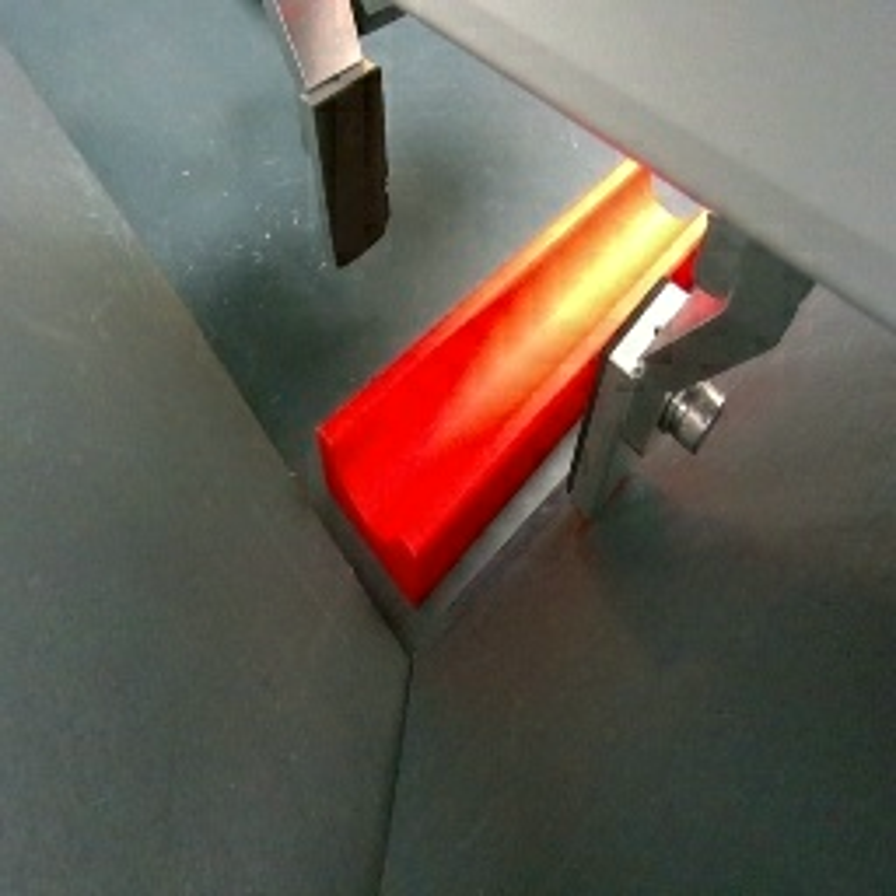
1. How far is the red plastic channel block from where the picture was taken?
I'd estimate 14.9cm.
